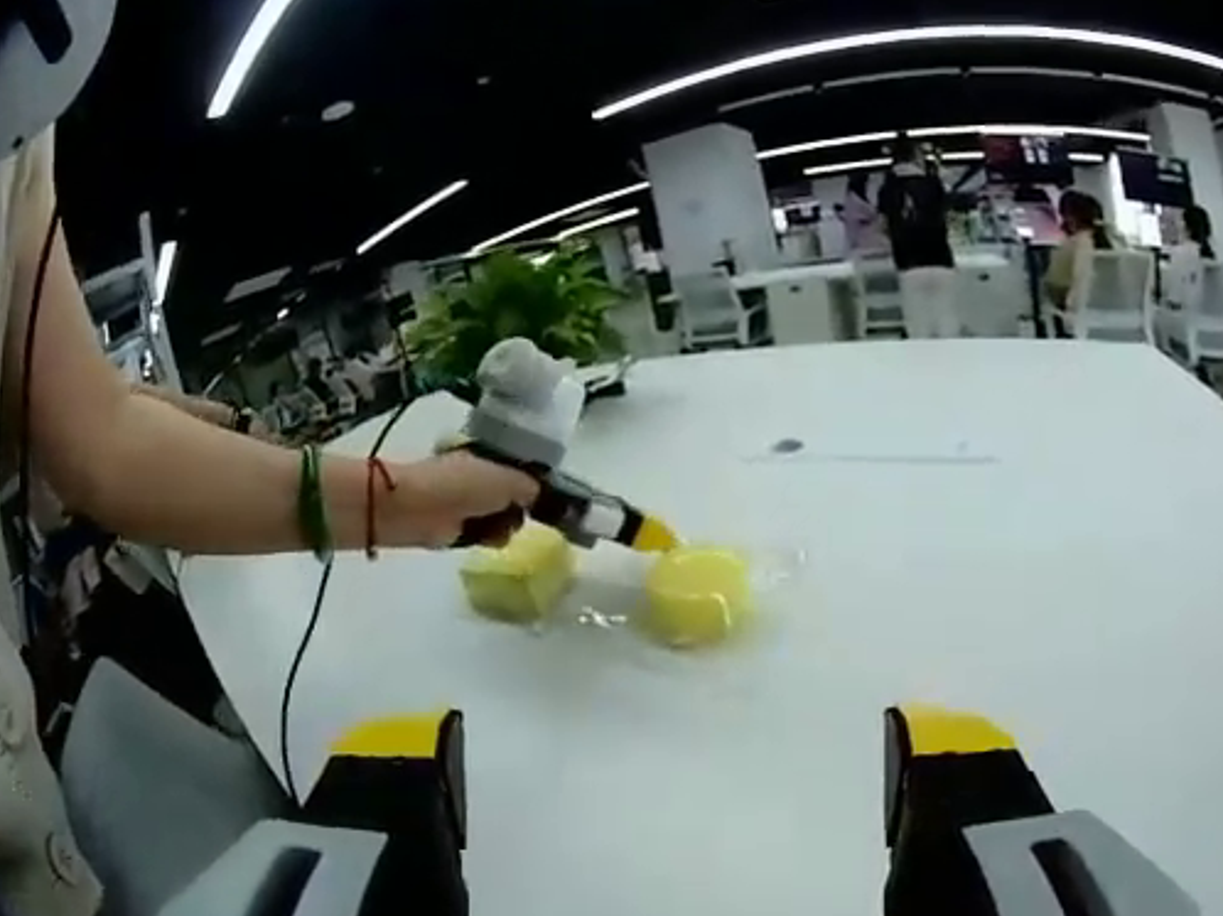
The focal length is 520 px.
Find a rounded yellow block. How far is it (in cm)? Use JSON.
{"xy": [701, 588], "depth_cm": 34.7}
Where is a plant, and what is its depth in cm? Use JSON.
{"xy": [553, 300], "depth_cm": 77.9}
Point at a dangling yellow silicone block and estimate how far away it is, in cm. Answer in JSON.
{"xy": [519, 580], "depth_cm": 40.6}
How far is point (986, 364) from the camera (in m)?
0.770
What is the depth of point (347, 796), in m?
0.065
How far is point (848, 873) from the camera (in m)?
0.177
